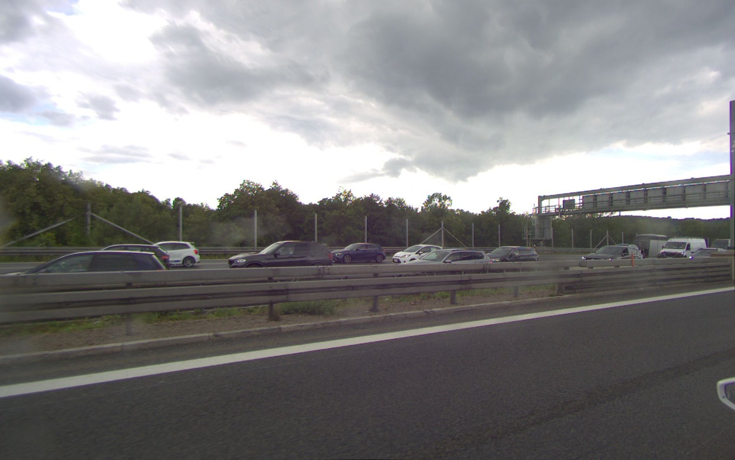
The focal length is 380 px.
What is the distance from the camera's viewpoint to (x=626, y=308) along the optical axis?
823cm

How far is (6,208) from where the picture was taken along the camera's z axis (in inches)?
1691

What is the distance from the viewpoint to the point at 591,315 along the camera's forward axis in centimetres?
743

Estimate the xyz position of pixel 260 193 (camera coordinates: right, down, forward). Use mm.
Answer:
(-19598, -6827, 67491)

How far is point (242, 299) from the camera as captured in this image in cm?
572

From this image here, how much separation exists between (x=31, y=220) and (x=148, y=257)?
45511mm

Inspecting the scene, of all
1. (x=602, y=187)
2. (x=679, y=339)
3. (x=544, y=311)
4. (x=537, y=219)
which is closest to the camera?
(x=679, y=339)

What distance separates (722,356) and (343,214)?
64440 millimetres

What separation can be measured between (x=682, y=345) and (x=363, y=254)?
74.6 ft

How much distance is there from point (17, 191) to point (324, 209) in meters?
41.1

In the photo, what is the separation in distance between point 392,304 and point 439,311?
97 centimetres

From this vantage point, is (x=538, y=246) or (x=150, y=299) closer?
(x=150, y=299)

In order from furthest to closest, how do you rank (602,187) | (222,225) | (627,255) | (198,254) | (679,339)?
1. (222,225)
2. (602,187)
3. (198,254)
4. (627,255)
5. (679,339)

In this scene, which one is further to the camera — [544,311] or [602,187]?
[602,187]

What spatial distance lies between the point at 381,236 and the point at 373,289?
68.8 metres

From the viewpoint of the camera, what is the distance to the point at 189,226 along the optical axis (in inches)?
2409

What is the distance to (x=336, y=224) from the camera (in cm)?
6968

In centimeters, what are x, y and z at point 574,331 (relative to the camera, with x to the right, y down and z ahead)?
(337, 157, 624)

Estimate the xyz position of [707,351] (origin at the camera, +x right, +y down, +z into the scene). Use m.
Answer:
(4.57, 1.54, 5.11)

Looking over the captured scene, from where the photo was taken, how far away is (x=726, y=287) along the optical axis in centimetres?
1201

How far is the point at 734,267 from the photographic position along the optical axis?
634 inches

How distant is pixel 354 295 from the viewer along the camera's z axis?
672 centimetres

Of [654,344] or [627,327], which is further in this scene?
[627,327]
